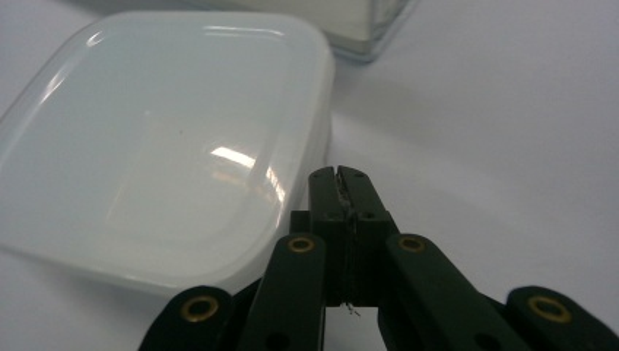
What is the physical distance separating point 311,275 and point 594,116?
0.185m

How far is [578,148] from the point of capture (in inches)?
6.14

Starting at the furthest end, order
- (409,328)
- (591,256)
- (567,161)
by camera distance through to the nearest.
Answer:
(567,161) > (591,256) > (409,328)

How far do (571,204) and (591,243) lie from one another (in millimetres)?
18

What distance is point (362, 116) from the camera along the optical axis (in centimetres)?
17.9

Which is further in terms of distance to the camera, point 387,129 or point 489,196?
point 387,129

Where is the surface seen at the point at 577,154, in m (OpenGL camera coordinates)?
(0.132, 0.011, -0.155)

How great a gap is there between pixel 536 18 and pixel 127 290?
282 millimetres

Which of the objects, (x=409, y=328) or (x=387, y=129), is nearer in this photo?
(x=409, y=328)

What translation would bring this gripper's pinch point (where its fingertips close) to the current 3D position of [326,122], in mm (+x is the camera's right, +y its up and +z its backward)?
(1, 40, -72)

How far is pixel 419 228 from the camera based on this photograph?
146mm

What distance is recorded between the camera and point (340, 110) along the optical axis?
18.4 centimetres

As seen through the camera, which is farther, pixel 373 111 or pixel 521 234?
pixel 373 111

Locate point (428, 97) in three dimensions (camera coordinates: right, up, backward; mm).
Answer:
(68, 45, -180)

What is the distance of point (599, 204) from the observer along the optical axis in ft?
0.472

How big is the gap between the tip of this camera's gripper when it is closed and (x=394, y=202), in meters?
0.053

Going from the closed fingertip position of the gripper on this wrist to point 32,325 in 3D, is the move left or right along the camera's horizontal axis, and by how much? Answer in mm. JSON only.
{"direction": "left", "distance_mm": 143}

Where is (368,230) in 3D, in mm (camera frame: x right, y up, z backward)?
(15, -13, -79)

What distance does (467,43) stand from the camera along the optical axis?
19.4cm

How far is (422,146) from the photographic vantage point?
0.543 ft

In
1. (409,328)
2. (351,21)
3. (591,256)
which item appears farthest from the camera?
(351,21)

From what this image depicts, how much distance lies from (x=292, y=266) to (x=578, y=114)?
0.181 m

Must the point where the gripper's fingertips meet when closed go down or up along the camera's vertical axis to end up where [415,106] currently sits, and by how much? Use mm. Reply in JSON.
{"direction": "up", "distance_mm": 48}

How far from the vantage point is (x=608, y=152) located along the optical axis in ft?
0.504

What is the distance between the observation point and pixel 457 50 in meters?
0.192

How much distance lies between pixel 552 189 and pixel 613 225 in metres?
0.027
